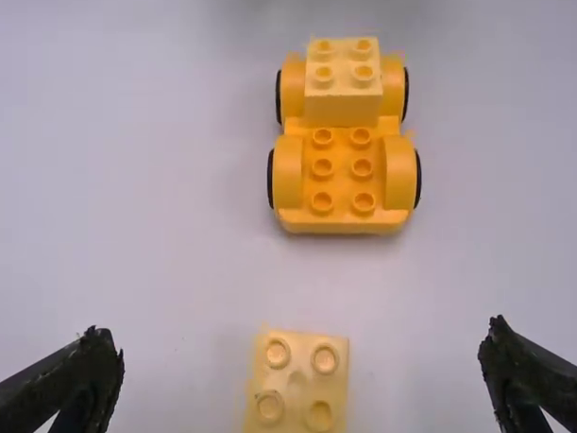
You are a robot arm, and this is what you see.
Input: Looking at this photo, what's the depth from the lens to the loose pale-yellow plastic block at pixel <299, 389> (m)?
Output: ~0.116 m
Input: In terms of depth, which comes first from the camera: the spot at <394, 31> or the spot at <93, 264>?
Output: the spot at <93, 264>
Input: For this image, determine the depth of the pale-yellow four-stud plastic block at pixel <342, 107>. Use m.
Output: ~0.152 m
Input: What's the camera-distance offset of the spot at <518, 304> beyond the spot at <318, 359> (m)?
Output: ~0.022 m
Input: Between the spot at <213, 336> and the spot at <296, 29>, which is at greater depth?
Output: the spot at <296, 29>
